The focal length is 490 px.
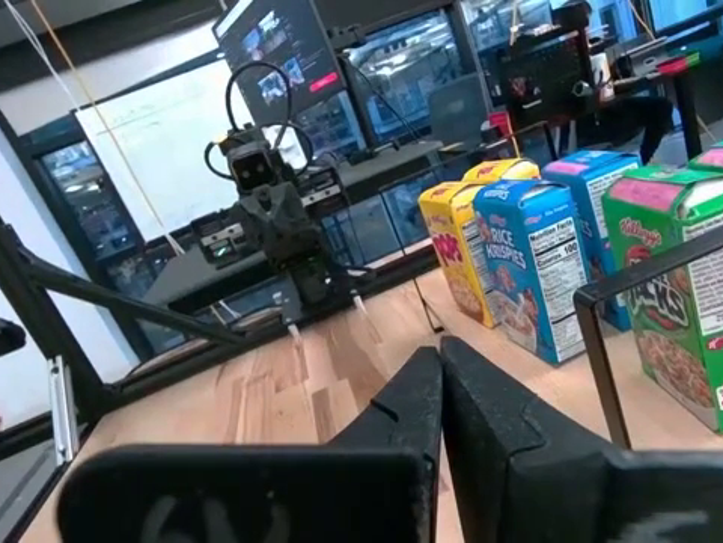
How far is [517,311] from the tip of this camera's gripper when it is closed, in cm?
27.4

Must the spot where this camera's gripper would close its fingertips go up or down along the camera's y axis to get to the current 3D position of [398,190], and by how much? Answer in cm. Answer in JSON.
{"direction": "up", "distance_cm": 23.5}

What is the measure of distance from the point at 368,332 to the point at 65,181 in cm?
364.3

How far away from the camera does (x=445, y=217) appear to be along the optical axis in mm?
422

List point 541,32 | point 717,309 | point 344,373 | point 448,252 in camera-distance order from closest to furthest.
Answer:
point 717,309 < point 448,252 < point 344,373 < point 541,32

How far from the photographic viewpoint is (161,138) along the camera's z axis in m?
3.415

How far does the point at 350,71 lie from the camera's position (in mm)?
1230

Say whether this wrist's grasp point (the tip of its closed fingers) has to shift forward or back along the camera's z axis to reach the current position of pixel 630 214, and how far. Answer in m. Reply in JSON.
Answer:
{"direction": "forward", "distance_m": 0.136}

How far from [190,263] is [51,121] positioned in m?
2.871

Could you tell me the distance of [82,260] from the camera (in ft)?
11.971

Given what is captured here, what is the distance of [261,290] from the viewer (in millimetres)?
1161

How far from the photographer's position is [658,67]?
2.542 m

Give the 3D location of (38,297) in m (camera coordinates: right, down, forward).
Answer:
(-0.448, 0.037, 0.706)

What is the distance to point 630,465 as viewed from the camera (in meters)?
0.034

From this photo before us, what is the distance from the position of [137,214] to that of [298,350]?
126.11 inches

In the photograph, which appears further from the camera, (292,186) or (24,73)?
(24,73)

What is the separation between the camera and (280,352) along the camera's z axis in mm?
717

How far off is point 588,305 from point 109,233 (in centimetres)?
398.4

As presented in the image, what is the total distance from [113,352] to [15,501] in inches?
111.43

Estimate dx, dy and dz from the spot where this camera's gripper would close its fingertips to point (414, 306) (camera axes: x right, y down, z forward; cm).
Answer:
(5.7, 3.1, 57.0)

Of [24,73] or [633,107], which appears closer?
[633,107]

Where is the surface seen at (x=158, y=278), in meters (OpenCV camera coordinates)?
(-0.553, 0.018, 1.377)

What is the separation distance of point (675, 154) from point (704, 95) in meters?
0.824

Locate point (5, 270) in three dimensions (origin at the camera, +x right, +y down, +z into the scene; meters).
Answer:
(-0.478, -0.001, 0.686)

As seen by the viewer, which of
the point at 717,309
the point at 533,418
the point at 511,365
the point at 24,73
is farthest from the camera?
the point at 24,73

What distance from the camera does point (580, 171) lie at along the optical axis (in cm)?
32.8
